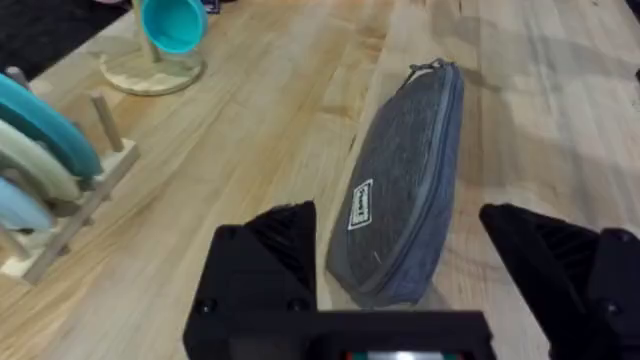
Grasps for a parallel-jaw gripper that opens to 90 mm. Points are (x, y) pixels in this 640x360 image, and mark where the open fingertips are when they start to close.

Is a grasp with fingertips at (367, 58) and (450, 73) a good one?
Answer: No

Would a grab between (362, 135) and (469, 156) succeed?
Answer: Yes

